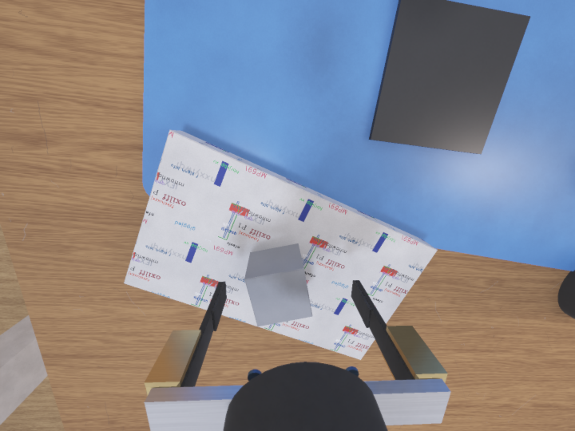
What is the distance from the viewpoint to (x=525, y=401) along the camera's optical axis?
1.062 feet

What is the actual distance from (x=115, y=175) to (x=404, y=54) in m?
0.26

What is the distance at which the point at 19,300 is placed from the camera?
1140 mm

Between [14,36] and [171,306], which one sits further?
[171,306]

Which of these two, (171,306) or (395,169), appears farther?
(171,306)

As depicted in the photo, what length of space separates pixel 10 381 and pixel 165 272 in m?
0.99

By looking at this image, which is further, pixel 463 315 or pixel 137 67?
pixel 463 315

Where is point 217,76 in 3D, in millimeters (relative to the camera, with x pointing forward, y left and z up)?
(183, 54, 108)

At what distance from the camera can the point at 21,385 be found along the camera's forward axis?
2.429 feet

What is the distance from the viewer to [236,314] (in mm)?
222

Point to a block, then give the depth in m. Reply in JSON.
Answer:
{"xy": [277, 285], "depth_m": 0.165}

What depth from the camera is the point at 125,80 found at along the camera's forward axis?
18.2 centimetres

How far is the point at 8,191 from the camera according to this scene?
0.666 ft

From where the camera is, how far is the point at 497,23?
0.584 feet

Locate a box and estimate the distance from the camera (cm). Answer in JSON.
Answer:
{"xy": [261, 213], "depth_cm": 19.2}

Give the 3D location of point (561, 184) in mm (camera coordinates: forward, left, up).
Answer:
(226, -263, 29)

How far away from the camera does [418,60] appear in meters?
0.18

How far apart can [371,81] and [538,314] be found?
0.33 metres

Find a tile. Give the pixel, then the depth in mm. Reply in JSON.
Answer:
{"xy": [446, 74], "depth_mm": 187}

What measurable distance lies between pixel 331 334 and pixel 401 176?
166 millimetres
